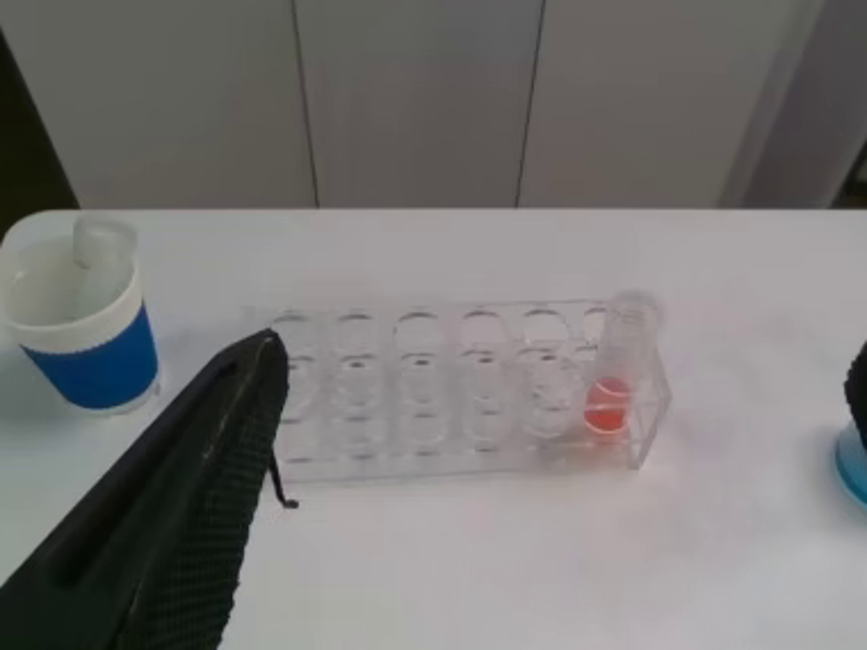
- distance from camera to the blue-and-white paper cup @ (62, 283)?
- 15.9 in.
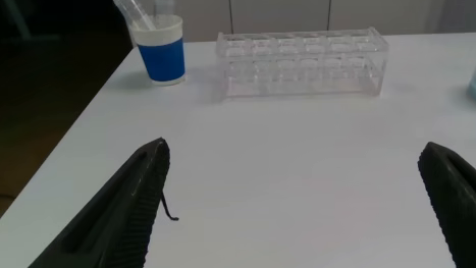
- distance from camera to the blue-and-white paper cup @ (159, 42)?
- 18.9 in.
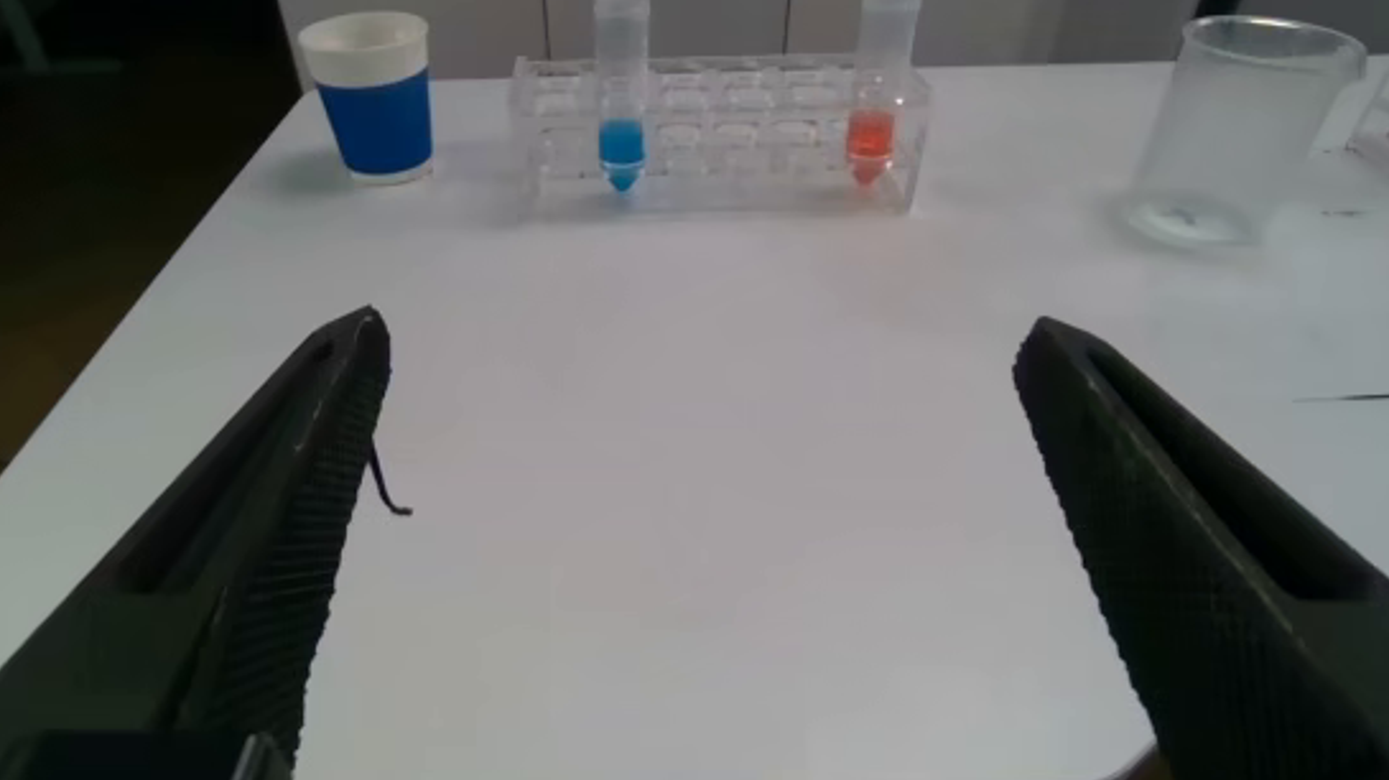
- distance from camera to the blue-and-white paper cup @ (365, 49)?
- 18.6 in.
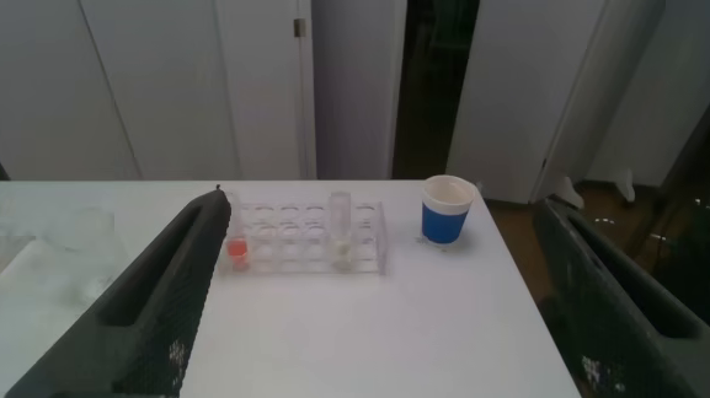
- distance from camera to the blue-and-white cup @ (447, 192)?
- 23.5 in.
